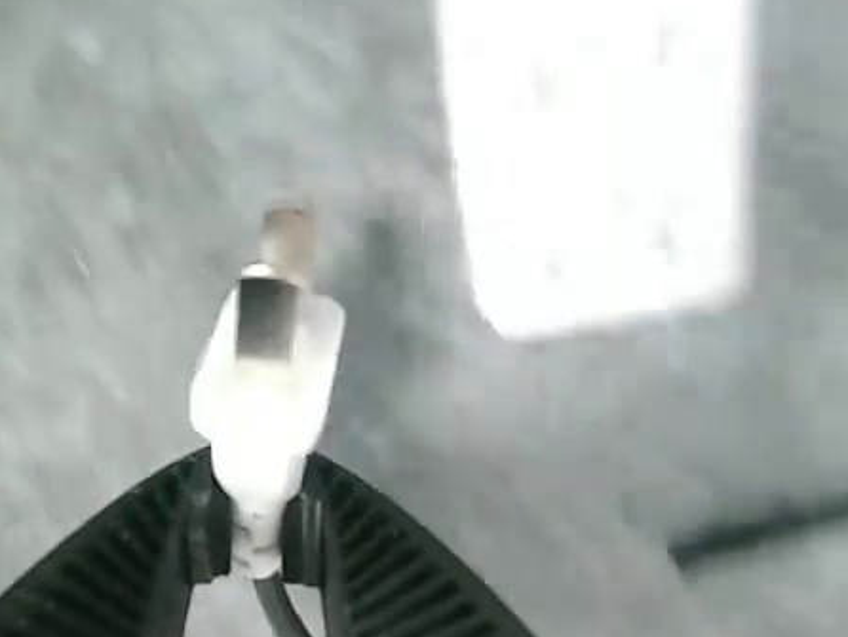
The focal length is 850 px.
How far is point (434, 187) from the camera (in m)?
0.12
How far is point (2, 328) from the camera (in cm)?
13.0
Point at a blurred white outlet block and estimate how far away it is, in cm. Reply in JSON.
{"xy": [594, 105], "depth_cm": 10.9}
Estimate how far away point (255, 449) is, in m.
0.11
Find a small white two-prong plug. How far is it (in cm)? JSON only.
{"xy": [265, 371], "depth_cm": 10.8}
